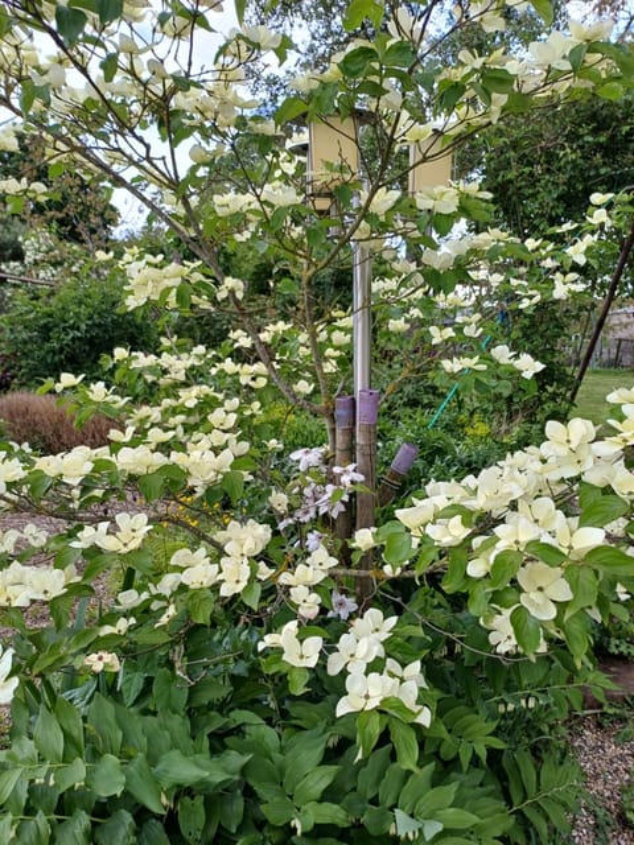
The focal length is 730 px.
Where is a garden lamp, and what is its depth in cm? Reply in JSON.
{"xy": [429, 163], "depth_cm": 205.7}
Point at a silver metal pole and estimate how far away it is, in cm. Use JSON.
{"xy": [361, 318], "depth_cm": 191.5}
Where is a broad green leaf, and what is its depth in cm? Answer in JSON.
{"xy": [303, 755], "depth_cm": 142.2}
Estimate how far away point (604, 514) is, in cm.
113.9
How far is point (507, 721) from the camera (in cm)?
181.4
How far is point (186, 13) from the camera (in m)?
1.439
